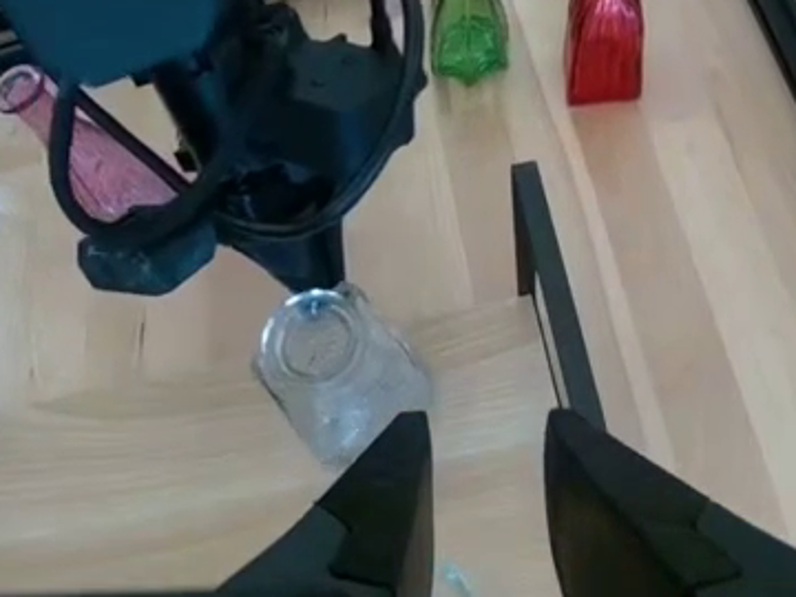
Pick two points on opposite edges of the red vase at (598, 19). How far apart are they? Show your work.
Physical size ~ 4.7 cm
Edge pixels: (569, 19), (642, 19)
Apparent size = 642 - 569 = 73 px
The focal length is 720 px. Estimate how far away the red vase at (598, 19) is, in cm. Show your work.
Distance = focal length * physical size / apparent size = 720 * 4.7 / 73 = 46.4 cm
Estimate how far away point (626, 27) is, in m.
0.460
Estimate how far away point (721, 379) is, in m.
0.428
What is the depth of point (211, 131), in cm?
28.8
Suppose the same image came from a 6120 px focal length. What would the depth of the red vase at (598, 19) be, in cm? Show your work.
Distance = focal length * physical size / apparent size = 6120 * 4.7 / 73 = 394.0 cm
